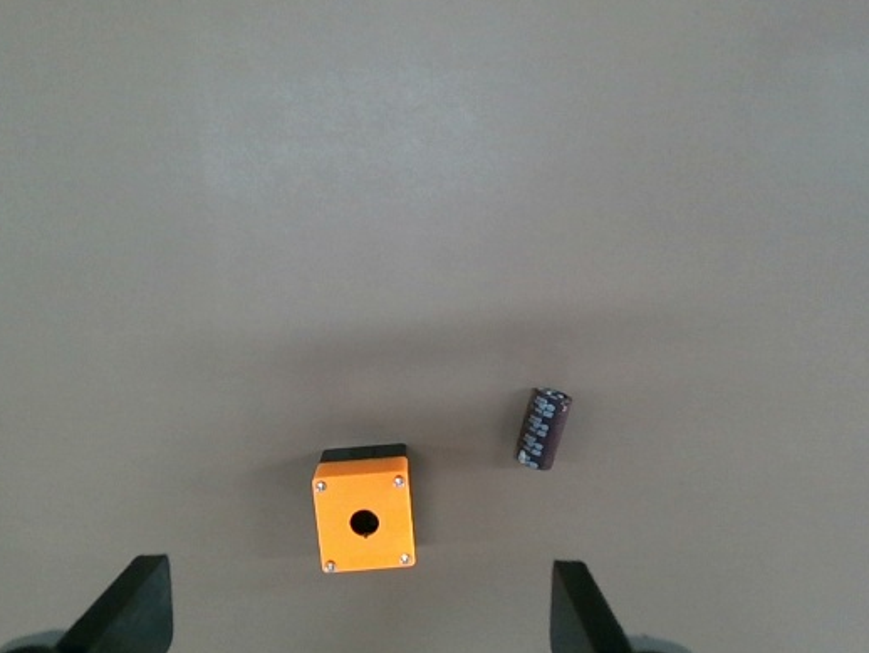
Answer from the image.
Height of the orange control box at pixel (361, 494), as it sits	62 millimeters
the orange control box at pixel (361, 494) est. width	71 millimeters
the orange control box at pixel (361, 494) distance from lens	489 millimeters
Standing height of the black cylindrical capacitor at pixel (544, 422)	28 millimeters
